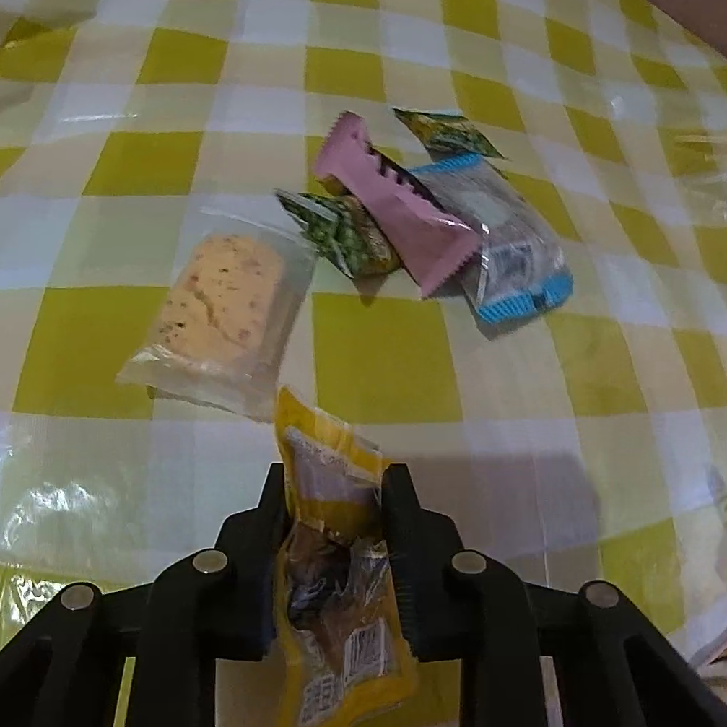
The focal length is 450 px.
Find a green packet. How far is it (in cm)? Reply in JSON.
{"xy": [351, 233], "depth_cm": 17.2}
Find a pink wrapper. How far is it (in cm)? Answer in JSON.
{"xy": [401, 211], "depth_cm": 16.6}
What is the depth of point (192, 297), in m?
0.146
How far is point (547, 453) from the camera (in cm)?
16.0
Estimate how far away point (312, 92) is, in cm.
24.3
